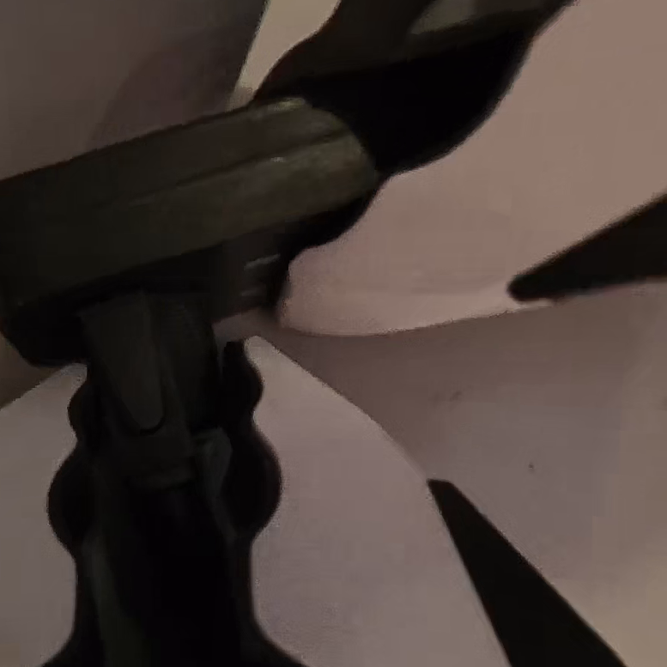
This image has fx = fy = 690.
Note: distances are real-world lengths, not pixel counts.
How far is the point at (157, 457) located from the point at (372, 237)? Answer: ~2.0 inches.
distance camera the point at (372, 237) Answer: ~4.6 inches.
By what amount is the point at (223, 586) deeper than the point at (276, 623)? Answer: ~1.9 inches.
